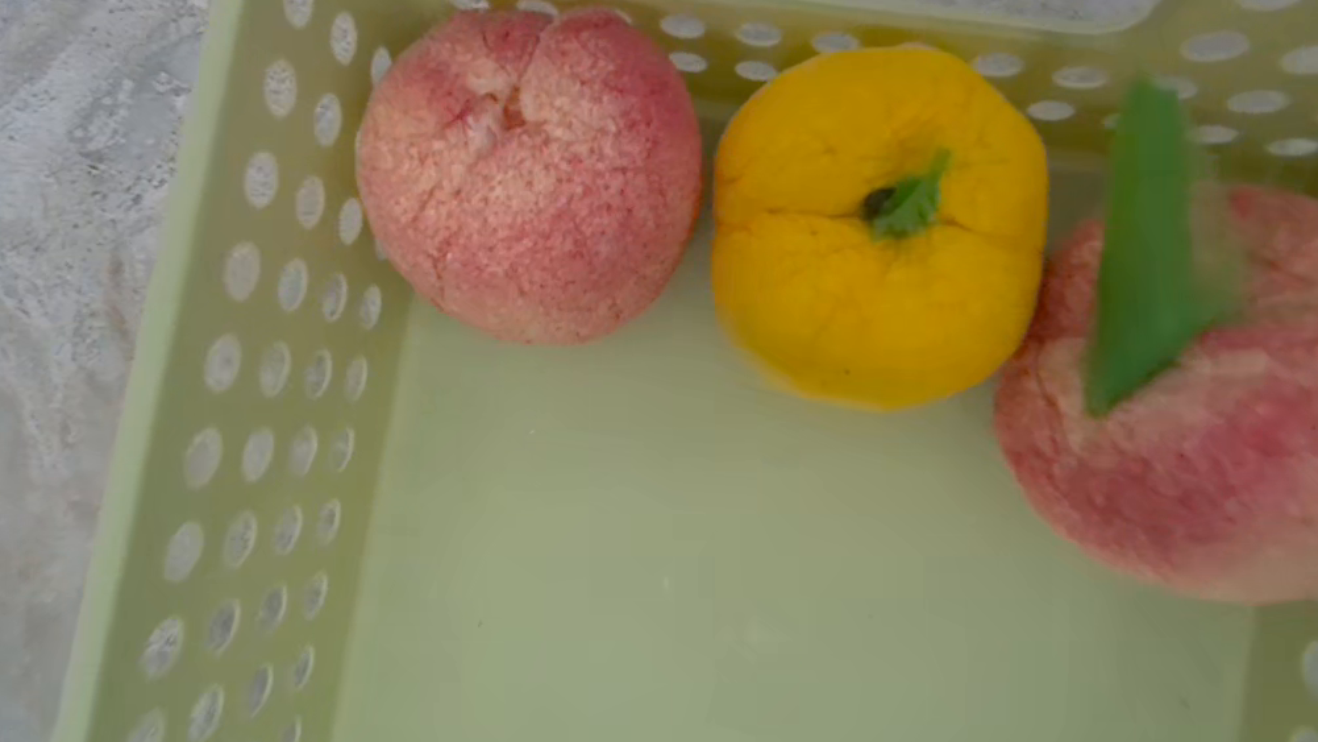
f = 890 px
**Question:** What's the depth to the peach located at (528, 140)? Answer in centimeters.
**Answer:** 16.0 centimeters.

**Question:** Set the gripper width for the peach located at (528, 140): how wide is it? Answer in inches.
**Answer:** 2.5 inches.

